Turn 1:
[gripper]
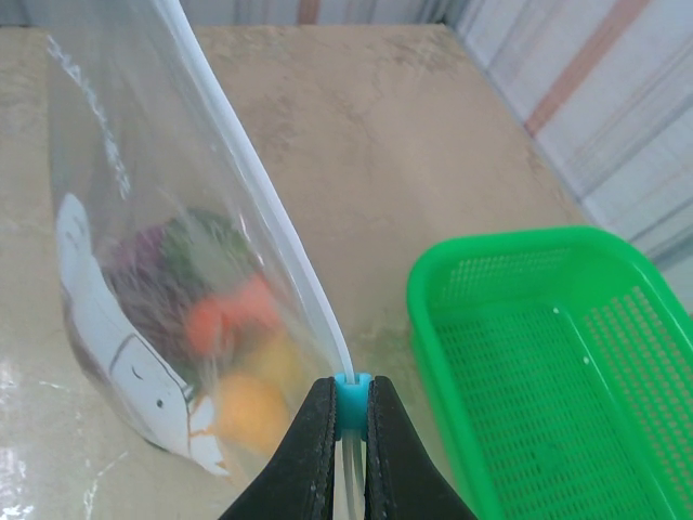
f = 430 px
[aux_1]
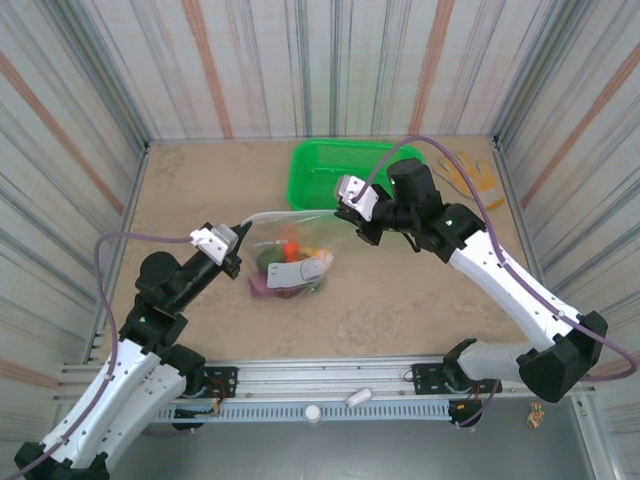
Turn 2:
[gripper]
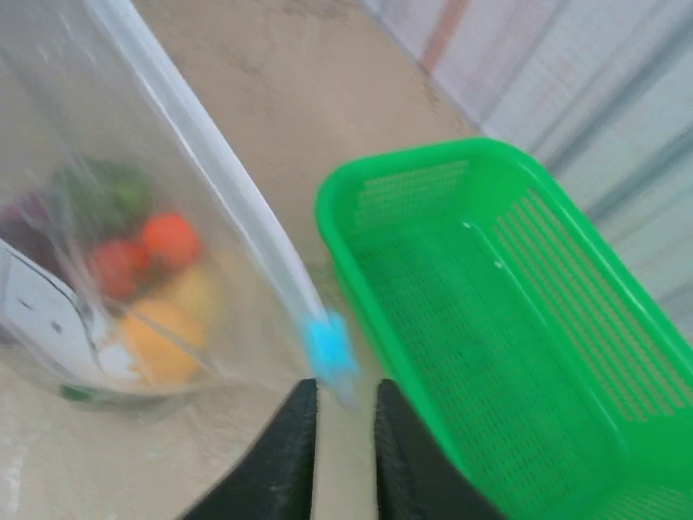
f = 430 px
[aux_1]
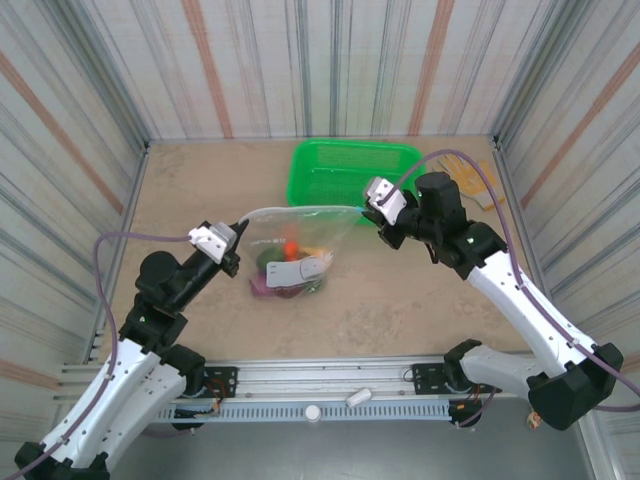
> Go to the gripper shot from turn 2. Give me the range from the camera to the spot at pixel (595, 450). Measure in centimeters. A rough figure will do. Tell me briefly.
It's 40 centimetres away.
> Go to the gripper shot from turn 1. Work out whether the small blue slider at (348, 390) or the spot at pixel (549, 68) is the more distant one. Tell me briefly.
The spot at pixel (549, 68) is farther.
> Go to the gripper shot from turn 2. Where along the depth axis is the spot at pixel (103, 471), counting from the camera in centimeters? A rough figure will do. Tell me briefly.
Around 30 centimetres.
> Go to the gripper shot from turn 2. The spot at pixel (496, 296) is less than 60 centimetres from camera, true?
Yep
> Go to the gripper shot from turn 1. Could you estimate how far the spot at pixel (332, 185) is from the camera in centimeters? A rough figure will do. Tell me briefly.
Approximately 50 centimetres.
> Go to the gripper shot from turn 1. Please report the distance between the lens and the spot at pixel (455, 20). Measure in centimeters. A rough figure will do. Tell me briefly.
Close to 77 centimetres.
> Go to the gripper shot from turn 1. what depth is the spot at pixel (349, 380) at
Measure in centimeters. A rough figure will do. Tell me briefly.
Estimated at 9 centimetres.
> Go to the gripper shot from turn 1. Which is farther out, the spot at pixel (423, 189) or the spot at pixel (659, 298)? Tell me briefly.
The spot at pixel (423, 189).
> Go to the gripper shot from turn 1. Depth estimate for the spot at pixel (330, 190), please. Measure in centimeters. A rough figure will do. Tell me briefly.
50 centimetres or so.
